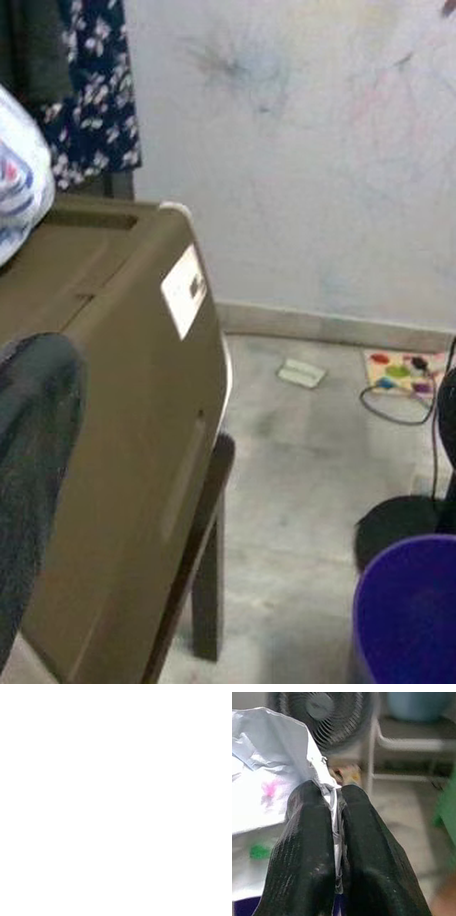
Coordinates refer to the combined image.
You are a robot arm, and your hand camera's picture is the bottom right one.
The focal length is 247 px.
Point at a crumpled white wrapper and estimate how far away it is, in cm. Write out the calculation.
Location: (261, 804)
Opposite edges: (250, 898), (287, 717)
Apparent size = √((287 - 250)² + (898 - 717)²) = 185 px
Real size ≈ 8.1 cm
Distance = focal length × real size / apparent size = 247 × 8.1 / 185 = 10.8 cm
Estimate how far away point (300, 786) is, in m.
0.097
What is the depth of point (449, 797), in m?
1.004
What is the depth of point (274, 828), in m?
0.107
